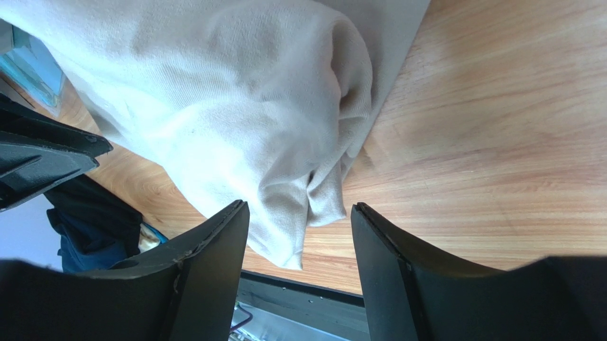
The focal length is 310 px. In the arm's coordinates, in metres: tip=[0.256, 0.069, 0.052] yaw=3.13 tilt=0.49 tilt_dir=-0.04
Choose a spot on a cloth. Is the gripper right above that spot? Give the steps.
Cloth: at (234, 86)
Spot straight below the gripper: (318, 173)
Error right in the image: about -0.039 m
Error up in the image: about 0.046 m
Image right, in the arm's axes = (cos(yaw), sin(yaw)) = (cos(3.13), sin(3.13)) = (-1.000, 0.012)
Image up, in the arm's axes = (-sin(yaw), cos(yaw)) = (-0.012, -1.000)
Move = error right * image right + error up * image up = -0.039 * (-1.000, 0.012) + 0.046 * (-0.012, -1.000) = (0.038, -0.046) m
New position = tip + move = (0.256, 0.069) + (0.038, -0.046) = (0.294, 0.023) m
Length of the move = sqrt(0.038^2 + (-0.046)^2) = 0.060 m
Lined up (within 0.02 m)? 0.060 >= 0.02, so no
